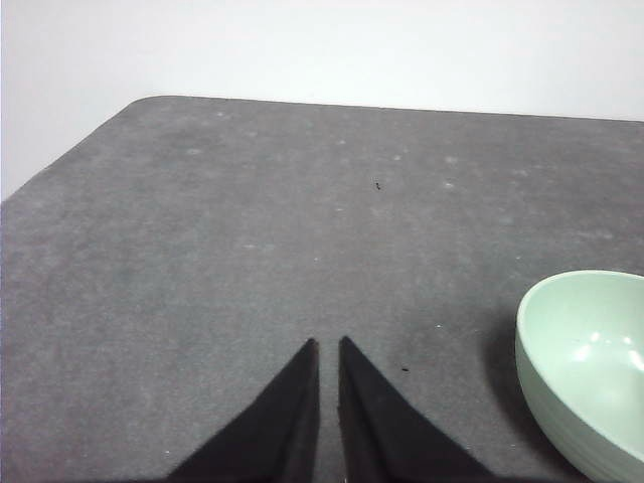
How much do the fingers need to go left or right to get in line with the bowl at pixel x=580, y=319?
Just about 14.5 centimeters to the right.
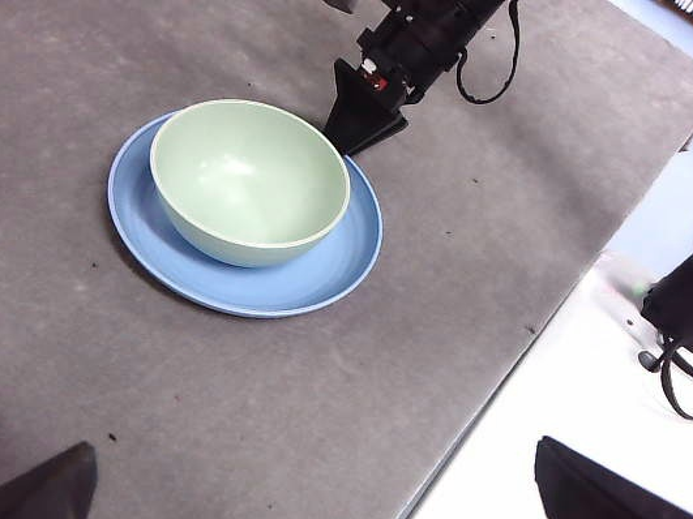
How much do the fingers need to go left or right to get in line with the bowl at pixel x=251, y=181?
Just about 5.4 centimeters to the left.
